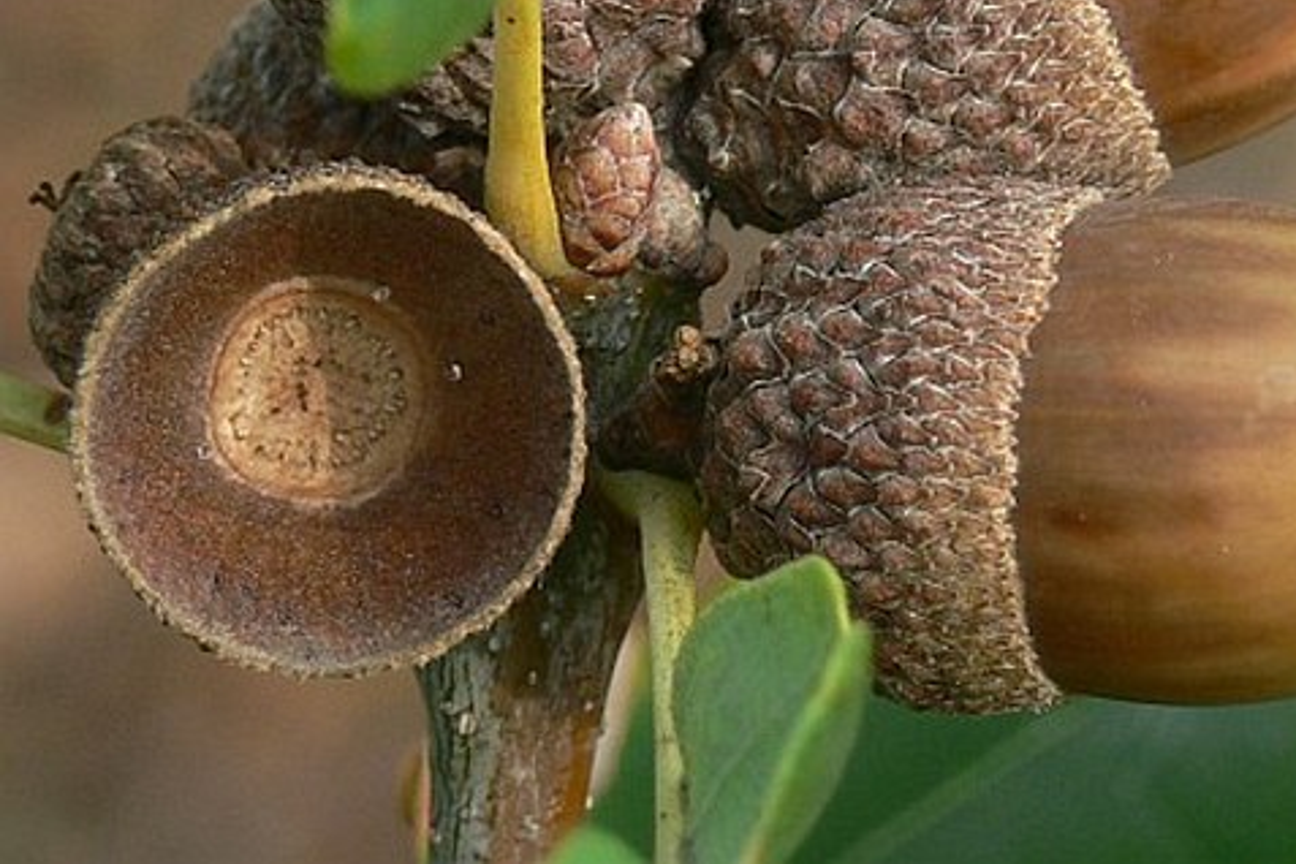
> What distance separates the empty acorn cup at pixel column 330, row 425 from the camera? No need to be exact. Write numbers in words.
Thirteen centimetres.
